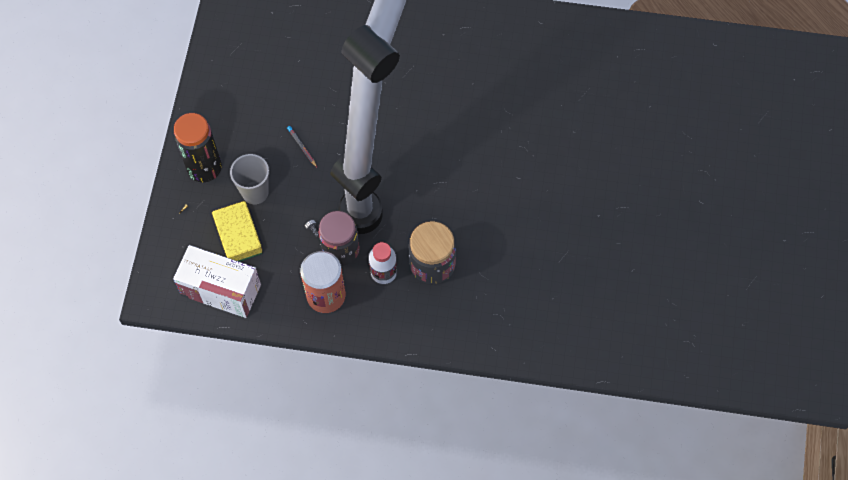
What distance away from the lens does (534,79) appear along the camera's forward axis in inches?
102.20

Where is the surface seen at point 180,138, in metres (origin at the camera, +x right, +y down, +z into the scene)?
(-0.406, -0.169, 2.384)

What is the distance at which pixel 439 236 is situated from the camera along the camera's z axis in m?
2.37

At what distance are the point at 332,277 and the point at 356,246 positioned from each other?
4.79 inches

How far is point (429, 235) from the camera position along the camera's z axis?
7.764ft

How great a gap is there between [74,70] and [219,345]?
2.772 ft

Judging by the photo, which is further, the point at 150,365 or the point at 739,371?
the point at 150,365

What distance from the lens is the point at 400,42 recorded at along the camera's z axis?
263.0 centimetres

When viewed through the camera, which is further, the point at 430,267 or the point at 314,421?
the point at 314,421

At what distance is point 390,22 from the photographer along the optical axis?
207.4cm

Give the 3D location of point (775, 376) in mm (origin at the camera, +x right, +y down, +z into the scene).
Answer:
(582, 226, 2368)

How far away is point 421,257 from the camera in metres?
2.35

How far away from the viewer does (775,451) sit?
321.8cm

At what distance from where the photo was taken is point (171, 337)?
334.3cm

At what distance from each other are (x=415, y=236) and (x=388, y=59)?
413mm

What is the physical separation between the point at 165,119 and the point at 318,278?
4.564 feet

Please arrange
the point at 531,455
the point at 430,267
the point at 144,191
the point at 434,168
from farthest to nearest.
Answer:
the point at 144,191 > the point at 531,455 > the point at 434,168 > the point at 430,267
